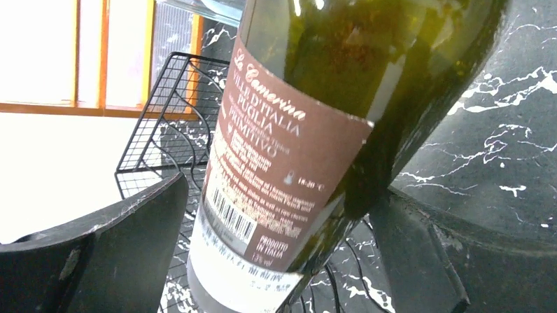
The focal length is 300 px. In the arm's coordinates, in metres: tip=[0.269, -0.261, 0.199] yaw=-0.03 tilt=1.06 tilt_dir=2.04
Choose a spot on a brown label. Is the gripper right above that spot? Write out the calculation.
Brown label: pixel (288, 141)
Where the gripper would land: (275, 183)
Offset right in the picture ~ 0.046 m
Offset up in the picture ~ 0.019 m
Picture right, in the arm's axes = (cos(yaw), sin(yaw)) = (cos(-0.03), sin(-0.03)) = (1.000, -0.030)
Picture up, in the arm's axes = (-sin(yaw), cos(yaw)) = (0.030, 1.000)
Move = offset right * picture right + offset up * picture up = 0.046 * (1.000, -0.030) + 0.019 * (0.030, 1.000) = (0.047, 0.018) m
New position = tip + move = (0.269, -0.261) + (0.047, 0.018) = (0.316, -0.243) m
Length of the move = sqrt(0.047**2 + 0.018**2) = 0.050 m
Lined up (within 0.02 m)? 0.050 >= 0.02, so no
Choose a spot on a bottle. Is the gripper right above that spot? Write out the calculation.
Bottle: pixel (360, 54)
Where the gripper would land: (275, 183)
Offset right in the picture ~ 0.069 m
Offset up in the picture ~ 0.039 m
Picture right, in the arm's axes = (cos(yaw), sin(yaw)) = (cos(-0.03), sin(-0.03)) = (1.000, -0.030)
Picture up, in the arm's axes = (-sin(yaw), cos(yaw)) = (0.030, 1.000)
Move = offset right * picture right + offset up * picture up = 0.069 * (1.000, -0.030) + 0.039 * (0.030, 1.000) = (0.070, 0.037) m
New position = tip + move = (0.269, -0.261) + (0.070, 0.037) = (0.339, -0.224) m
Length of the move = sqrt(0.070**2 + 0.037**2) = 0.079 m
Lined up (within 0.02 m)? 0.079 >= 0.02, so no
